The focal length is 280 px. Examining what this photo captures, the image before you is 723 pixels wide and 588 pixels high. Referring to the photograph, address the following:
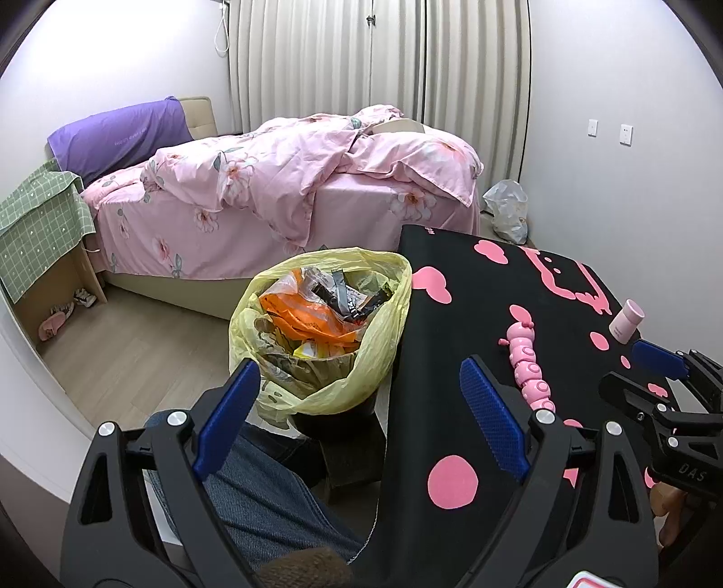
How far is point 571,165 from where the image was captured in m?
1.11

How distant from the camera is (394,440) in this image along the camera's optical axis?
218mm

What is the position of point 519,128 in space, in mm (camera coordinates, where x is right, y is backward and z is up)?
(1342, -1735, 1335)

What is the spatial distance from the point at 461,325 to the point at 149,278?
4.175ft

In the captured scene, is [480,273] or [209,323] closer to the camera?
[480,273]

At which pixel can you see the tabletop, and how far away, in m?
[452,353], 0.296 m

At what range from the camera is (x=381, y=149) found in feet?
2.01

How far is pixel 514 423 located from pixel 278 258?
29.89 inches

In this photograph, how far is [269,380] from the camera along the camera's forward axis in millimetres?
294

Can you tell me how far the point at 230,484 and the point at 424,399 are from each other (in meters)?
0.21

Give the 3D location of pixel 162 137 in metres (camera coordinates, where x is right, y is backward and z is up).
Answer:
(-1.410, -1.405, 1.093)

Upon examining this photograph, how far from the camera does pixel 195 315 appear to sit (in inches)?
42.17

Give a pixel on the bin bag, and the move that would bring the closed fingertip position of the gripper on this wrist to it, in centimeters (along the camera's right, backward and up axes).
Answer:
(316, 325), offset (-5.3, -22.2, -1.2)

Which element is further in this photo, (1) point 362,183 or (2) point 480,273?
(1) point 362,183

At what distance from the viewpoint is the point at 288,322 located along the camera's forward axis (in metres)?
0.34

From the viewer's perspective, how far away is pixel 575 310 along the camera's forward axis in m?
0.39

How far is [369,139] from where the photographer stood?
2.088 ft

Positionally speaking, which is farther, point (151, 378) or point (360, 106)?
point (360, 106)

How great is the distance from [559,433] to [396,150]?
64.3 cm
